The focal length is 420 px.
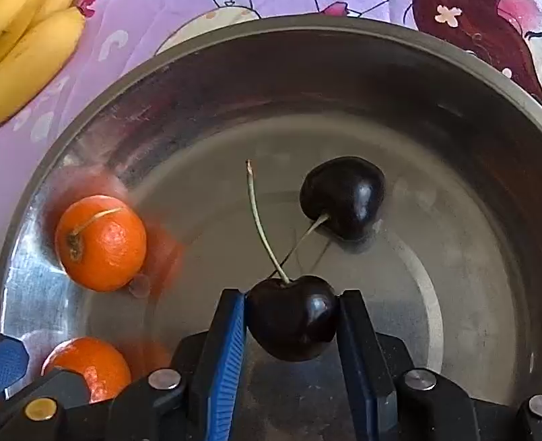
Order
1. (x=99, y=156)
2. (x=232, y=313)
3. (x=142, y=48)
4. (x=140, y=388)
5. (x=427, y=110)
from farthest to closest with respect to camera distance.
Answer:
(x=142, y=48) → (x=99, y=156) → (x=427, y=110) → (x=232, y=313) → (x=140, y=388)

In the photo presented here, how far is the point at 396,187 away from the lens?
15.0 cm

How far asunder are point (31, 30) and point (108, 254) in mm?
165

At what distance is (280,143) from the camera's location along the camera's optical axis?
165 millimetres

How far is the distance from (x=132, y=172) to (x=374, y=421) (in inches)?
5.47

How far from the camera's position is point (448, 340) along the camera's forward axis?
13.2cm

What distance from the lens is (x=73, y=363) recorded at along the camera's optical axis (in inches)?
5.10

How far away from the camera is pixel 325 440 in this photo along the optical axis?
0.13 meters

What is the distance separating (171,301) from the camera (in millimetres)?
160

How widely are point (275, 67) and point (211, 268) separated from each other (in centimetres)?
8.2

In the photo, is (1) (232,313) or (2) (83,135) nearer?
(1) (232,313)

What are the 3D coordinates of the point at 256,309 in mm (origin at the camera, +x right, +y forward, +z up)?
(-4, 118, -26)

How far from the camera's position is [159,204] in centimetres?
17.1

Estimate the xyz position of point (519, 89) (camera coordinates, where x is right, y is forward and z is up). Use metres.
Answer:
(0.083, 0.115, 0.042)

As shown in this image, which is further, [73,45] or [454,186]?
[73,45]

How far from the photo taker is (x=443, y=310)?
0.14m

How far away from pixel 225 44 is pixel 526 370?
163 millimetres

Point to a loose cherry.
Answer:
(342, 197)
